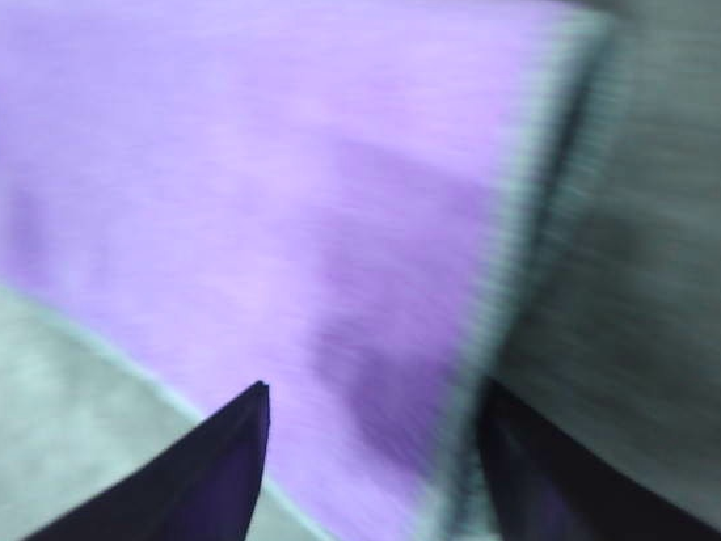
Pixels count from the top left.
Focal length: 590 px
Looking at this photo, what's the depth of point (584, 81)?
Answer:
10.1 cm
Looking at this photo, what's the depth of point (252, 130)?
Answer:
14.3 cm
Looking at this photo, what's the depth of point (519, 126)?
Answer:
9.6 cm
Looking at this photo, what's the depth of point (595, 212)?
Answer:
10.5 cm
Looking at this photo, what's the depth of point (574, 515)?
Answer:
7.7 cm
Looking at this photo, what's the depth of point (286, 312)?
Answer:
14.6 cm
